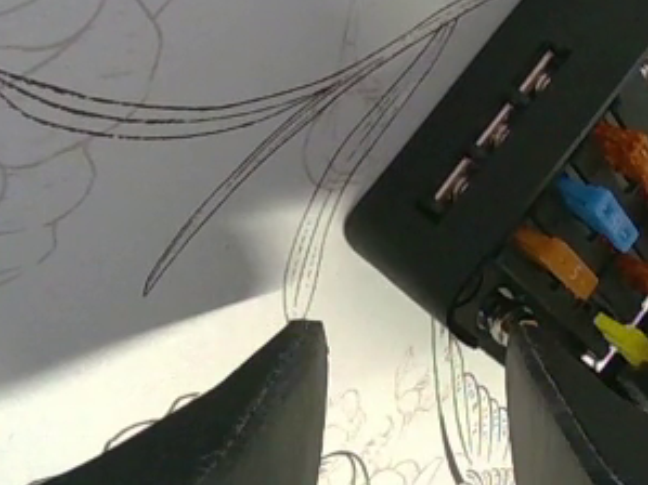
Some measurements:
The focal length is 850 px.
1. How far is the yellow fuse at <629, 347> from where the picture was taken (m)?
0.170 metres
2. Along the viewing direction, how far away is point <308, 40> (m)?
0.142 metres
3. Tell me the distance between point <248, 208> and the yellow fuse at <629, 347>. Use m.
0.083 metres
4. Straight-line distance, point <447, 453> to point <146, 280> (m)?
0.109 metres
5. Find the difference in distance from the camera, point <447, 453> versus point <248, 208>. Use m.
0.071 metres
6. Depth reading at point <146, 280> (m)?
0.147 metres
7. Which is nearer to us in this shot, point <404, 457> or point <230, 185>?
point <230, 185>
